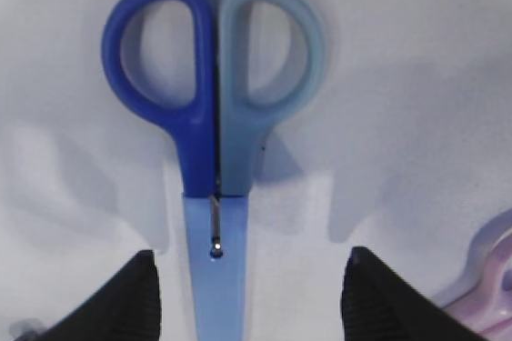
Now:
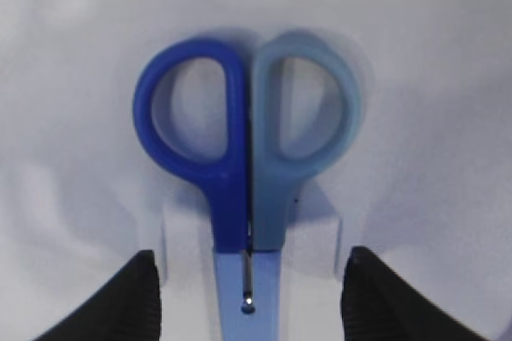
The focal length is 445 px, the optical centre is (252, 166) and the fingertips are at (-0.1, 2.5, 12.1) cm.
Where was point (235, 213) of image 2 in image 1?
[204, 158]
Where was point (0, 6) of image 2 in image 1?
out of view
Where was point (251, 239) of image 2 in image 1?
[219, 185]
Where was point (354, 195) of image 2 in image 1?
[318, 144]
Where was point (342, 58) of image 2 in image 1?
[308, 5]
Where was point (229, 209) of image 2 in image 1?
[197, 154]
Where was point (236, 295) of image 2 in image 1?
[205, 240]
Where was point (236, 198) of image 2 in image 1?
[205, 143]
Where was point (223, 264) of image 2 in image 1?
[192, 208]
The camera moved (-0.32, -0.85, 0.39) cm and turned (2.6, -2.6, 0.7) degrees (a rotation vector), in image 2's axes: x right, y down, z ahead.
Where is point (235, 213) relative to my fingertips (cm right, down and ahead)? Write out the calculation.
Same point in image 1: (204, 158)
Lens distortion: small
With the camera's turn undone = (204, 158) rotated by (-2.6, 2.6, -0.7) degrees = (224, 179)
Shift in y = 179 - 213 = -34 px
Pixels from centre = 179 - 166 = 13 px
Depth = (focal length * move down - pixels from centre * move ahead) / shift = (445 * (-0.85) - 13 * 0.39) / (-34) = (-378.25 - 5.07) / (-34) = -383.32 / (-34) = 11.3 cm
Right of the camera = (x - centre x) * depth / focal length = (235 - 252) * 11.3 / 445 = -0.4 cm
Down from the camera = (y - centre y) * depth / focal length = (213 - 166) * 11.3 / 445 = 1.2 cm
From the fingertips = (right, down, depth) - fingertips = (-0.4, 1.2, 11.3) - (-0.1, 2.5, 12.1) = (-0.3, -1.3, -0.8) cm
Between the fingers? maybe
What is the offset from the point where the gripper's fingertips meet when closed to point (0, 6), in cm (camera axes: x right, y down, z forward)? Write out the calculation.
Same point in image 1: out of view, so can't triangulate
Depth: about 10.1 cm
Right of the camera = (x - centre x) * depth / focal length = (0 - 252) * 10.1 / 445 = -5.7 cm
Down from the camera = (y - centre y) * depth / focal length = (6 - 166) * 10.1 / 445 = -3.6 cm
From the fingertips = (right, down, depth) - fingertips = (-5.7, -3.6, 10.1) - (-0.1, 2.5, 12.1) = (-5.6, -6.1, -2.0) cm
Between the fingers? no
